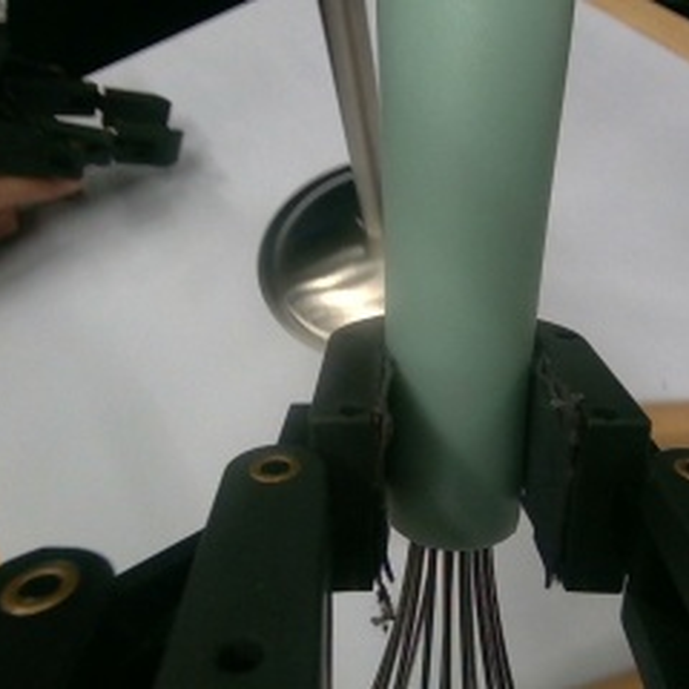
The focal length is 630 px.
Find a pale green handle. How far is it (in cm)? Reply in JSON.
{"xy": [472, 53], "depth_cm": 7.3}
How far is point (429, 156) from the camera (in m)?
0.079
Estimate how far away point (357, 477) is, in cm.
7.7
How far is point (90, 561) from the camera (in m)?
0.061
